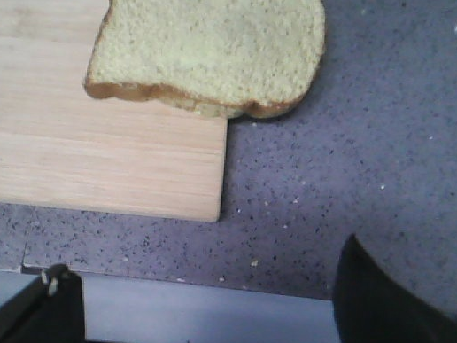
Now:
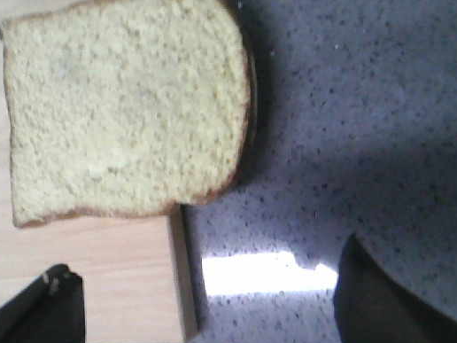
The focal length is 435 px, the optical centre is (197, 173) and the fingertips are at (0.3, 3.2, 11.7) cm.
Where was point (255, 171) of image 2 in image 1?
[293, 114]
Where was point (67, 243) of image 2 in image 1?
[119, 119]
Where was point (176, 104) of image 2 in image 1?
[270, 38]
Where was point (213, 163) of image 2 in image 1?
[289, 84]
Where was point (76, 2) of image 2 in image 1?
out of view
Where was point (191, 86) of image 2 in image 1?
[284, 31]
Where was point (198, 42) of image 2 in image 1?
[295, 7]
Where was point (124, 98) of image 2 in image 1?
[228, 21]
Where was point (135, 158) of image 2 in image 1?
[227, 63]
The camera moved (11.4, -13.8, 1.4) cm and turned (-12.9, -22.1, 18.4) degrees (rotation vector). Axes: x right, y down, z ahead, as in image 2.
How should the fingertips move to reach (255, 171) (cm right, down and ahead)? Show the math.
In image 1: (293, 114)
Lens distortion: small
Without the rotation = (293, 114) rotated by (12.9, 22.1, -18.4) degrees = (459, -78)
Shift in y = -78 - 171 = -249 px
Pixels from centre = -78 - 173 = -251 px
Depth = (focal length * move down - pixels from centre * move ahead) / shift = (435 * (-13.8) - (-251) * 1.4) / (-249) = (-6003 - (-351.4)) / (-249) = -5651.6 / (-249) = 22.7 cm
Right of the camera = (x - centre x) * depth / focal length = (255 - 197) * 22.7 / 435 = 3.0 cm
Down from the camera = (y - centre y) * depth / focal length = (171 - 173) * 22.7 / 435 = -0.1 cm
Offset = (right, down, depth) - fingertips = (3.0, -0.1, 22.7) - (0.3, 3.2, 11.7) = (2.7, -3.3, 11.0) cm
Would the fingertips close on that exact spot? no
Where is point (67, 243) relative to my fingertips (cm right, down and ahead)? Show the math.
In image 1: (119, 119)
Lens distortion: small
Without the rotation = (119, 119) rotated by (12.9, 22.1, -18.4) degrees = (257, 17)
Shift in y = 17 - 243 = -226 px
Pixels from centre = 17 - 173 = -156 px
Depth = (focal length * move down - pixels from centre * move ahead) / shift = (435 * (-13.8) - (-156) * 1.4) / (-226) = (-6003 - (-218.4)) / (-226) = -5784.6 / (-226) = 25.6 cm
Right of the camera = (x - centre x) * depth / focal length = (67 - 197) * 25.6 / 435 = -7.7 cm
Down from the camera = (y - centre y) * depth / focal length = (243 - 173) * 25.6 / 435 = 4.1 cm
Offset = (right, down, depth) - fingertips = (-7.7, 4.1, 25.6) - (0.3, 3.2, 11.7) = (-8.0, 0.9, 13.9) cm
Would the fingertips close on that exact spot? no
